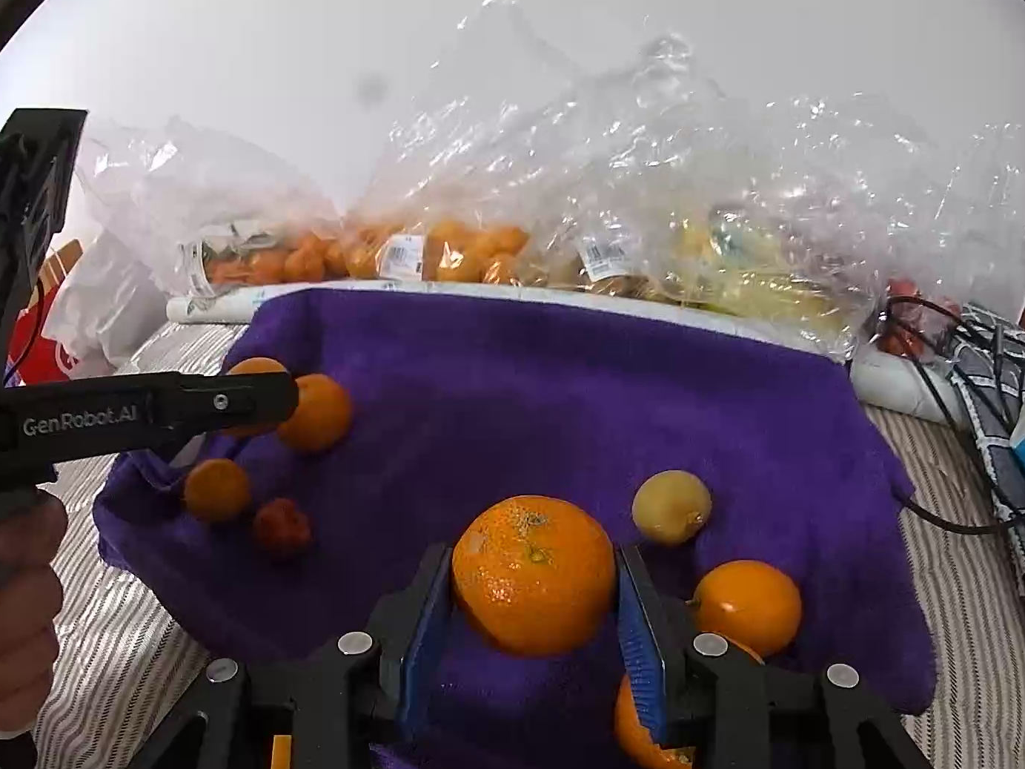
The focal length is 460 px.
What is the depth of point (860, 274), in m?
0.168
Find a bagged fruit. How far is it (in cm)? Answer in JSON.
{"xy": [747, 271], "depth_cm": 21.8}
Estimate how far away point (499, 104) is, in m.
0.274
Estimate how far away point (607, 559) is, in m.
0.108
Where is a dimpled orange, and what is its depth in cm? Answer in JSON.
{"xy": [533, 575], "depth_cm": 9.8}
